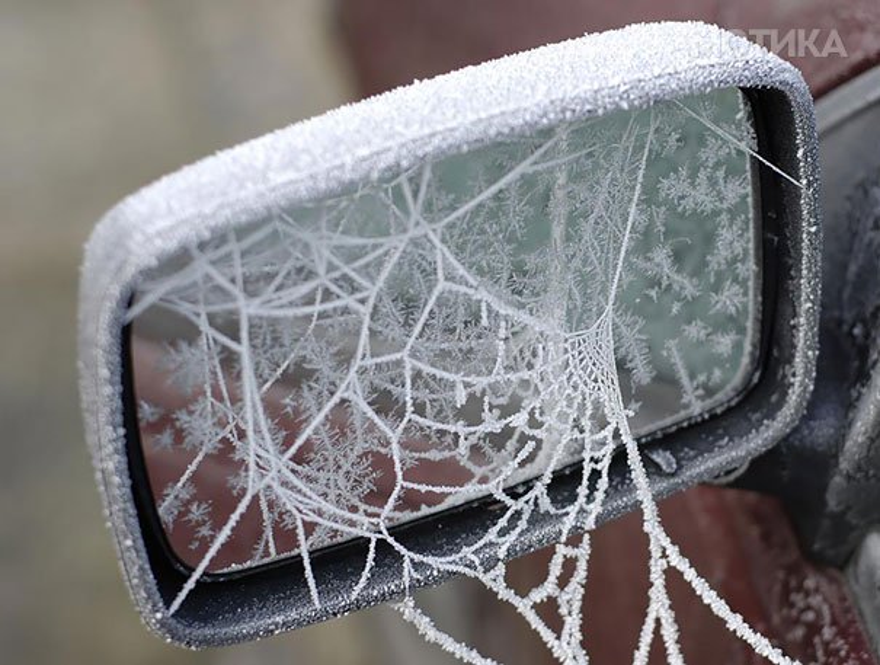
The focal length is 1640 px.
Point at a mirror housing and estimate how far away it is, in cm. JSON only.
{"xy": [387, 152], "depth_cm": 35.7}
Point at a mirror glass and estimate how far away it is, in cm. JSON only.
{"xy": [447, 329], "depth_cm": 41.6}
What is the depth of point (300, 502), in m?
0.433
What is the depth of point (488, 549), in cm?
45.0
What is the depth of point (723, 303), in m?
0.488
